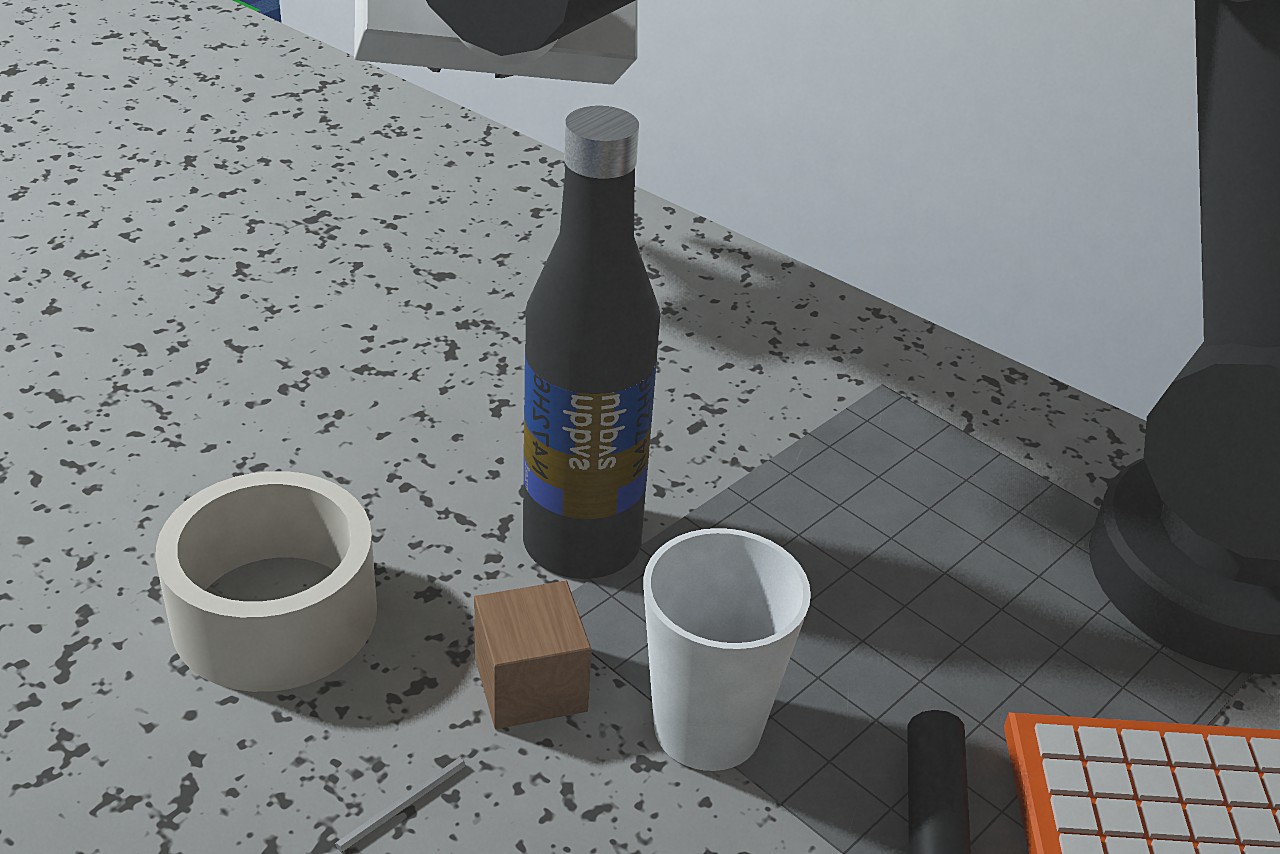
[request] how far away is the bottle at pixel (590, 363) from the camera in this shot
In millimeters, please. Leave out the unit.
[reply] 639
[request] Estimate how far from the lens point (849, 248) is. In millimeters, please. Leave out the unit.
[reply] 1225
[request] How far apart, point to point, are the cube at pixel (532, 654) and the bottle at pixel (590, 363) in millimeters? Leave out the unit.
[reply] 127
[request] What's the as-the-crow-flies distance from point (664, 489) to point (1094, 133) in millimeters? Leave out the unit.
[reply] 467
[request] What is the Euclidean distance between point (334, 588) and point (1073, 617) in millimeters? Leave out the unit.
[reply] 354
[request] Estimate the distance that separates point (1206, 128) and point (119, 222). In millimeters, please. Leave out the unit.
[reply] 659
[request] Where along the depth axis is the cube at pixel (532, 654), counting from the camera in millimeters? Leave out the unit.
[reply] 628
